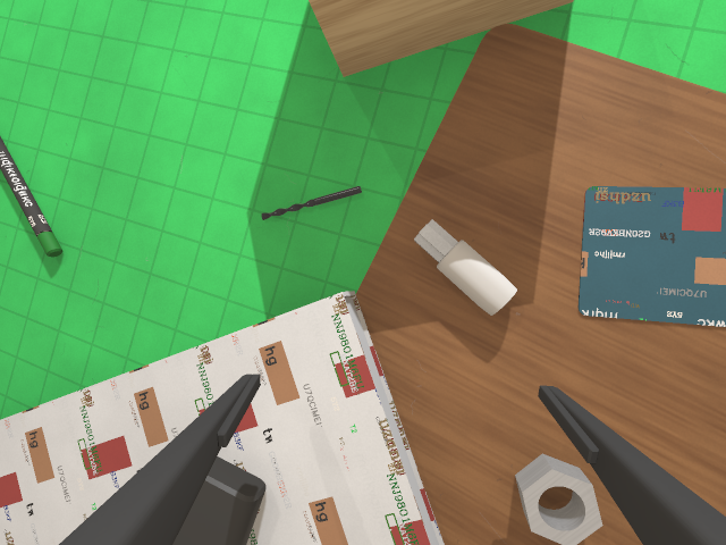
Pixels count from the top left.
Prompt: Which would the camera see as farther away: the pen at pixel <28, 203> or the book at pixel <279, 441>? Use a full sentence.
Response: For the pen at pixel <28, 203> versus the book at pixel <279, 441>, the deeper object is the pen.

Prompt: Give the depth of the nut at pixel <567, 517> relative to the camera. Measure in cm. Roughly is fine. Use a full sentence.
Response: The estimated depth of the nut at pixel <567, 517> from the camera is 15cm.

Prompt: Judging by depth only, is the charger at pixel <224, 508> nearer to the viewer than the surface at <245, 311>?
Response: Yes.

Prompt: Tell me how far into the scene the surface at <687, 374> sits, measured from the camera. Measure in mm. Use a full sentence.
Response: The estimated depth of the surface at <687, 374> from the camera is 145mm.

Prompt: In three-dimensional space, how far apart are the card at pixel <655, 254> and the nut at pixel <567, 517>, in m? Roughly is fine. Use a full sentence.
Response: The distance separating the card at pixel <655, 254> and the nut at pixel <567, 517> is roughly 0.11m.

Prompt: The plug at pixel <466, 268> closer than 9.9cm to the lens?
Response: No.

